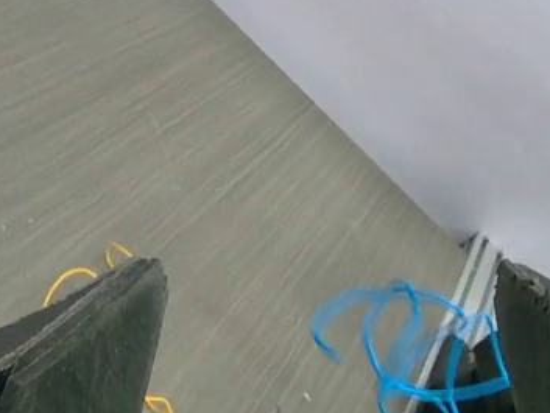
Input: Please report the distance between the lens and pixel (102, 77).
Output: 63.6 centimeters
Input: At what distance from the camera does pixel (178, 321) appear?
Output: 53.2 centimeters
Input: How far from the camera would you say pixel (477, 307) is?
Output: 76.2 centimeters
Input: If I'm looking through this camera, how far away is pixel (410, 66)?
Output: 77.7 centimeters
